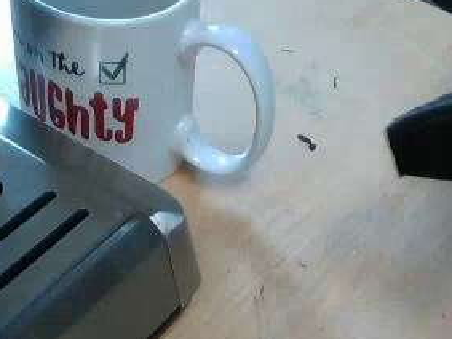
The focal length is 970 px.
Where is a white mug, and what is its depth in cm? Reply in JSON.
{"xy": [104, 42], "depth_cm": 39.0}
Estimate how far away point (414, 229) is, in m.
0.464
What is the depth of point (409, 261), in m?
0.449
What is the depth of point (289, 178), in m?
0.478
